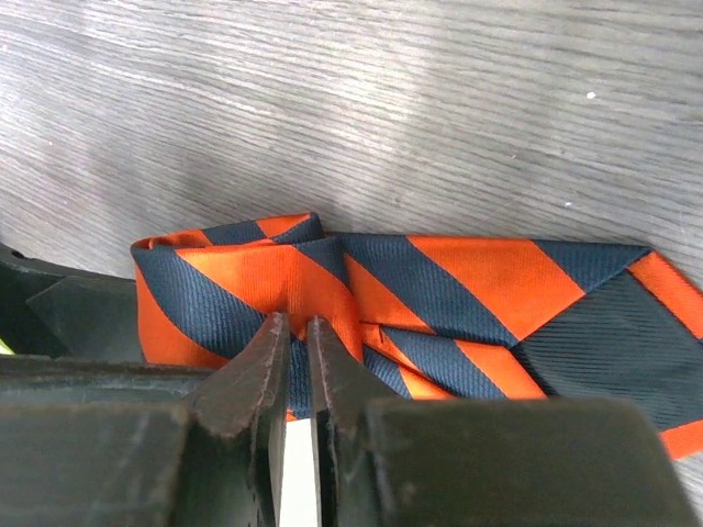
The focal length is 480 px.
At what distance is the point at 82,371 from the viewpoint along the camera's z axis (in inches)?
4.66

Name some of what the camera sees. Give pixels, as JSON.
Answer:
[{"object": "striped tie", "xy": [420, 298]}]

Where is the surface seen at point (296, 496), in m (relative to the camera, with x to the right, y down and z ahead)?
(-0.028, 0.116, 0.233)

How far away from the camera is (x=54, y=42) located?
0.616 ft

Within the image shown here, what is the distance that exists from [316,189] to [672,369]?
0.357ft

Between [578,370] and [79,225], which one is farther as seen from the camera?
[79,225]

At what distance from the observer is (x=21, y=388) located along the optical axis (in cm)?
10.8

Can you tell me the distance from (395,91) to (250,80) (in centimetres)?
5.0

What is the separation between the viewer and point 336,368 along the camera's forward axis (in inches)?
3.84

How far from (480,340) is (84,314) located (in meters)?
0.149

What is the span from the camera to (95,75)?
0.604ft

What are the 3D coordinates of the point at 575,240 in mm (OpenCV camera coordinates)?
(57, -6, 127)

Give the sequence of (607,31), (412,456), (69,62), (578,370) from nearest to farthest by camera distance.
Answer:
1. (412,456)
2. (607,31)
3. (578,370)
4. (69,62)

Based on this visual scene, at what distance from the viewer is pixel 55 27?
7.26 inches

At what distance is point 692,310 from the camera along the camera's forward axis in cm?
11.9

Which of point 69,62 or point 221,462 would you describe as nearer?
point 221,462

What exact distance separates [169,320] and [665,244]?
0.133m

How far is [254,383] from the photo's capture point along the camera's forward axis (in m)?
0.088
